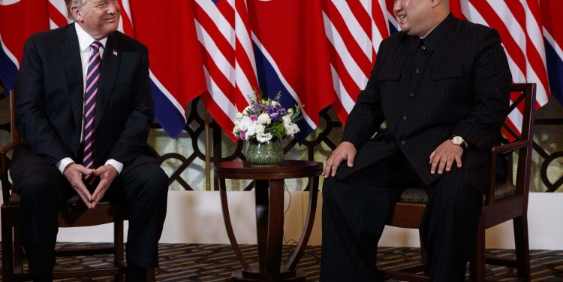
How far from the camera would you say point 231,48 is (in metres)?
4.09

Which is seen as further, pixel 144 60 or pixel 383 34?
pixel 383 34

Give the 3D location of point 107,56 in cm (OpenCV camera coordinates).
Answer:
(-72, -35, 301)

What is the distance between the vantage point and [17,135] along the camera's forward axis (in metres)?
3.04

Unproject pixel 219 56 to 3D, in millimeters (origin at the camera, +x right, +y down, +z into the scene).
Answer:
(-349, -474, 4105)

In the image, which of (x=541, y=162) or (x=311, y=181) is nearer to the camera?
(x=311, y=181)

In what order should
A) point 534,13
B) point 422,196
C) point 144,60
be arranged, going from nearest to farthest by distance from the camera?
1. point 422,196
2. point 144,60
3. point 534,13

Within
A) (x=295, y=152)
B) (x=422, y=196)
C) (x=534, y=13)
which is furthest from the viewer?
(x=295, y=152)

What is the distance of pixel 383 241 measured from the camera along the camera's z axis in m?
4.18

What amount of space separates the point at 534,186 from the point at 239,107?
1827mm

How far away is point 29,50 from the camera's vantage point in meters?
2.95

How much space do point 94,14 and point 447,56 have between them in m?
1.42

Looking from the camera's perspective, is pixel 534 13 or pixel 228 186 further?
pixel 228 186

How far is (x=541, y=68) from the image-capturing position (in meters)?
3.79

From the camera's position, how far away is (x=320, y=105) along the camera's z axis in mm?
4008

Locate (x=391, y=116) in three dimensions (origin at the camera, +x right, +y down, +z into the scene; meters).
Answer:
(0.43, -0.09, 2.86)

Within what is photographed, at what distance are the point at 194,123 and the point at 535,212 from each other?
207 centimetres

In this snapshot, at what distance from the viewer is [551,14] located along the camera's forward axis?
388 cm

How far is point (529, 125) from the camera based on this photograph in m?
2.95

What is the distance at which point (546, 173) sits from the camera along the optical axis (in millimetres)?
4270

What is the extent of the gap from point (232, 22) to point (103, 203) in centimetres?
166

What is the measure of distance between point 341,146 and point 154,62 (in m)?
1.62

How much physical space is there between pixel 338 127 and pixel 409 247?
0.84 meters
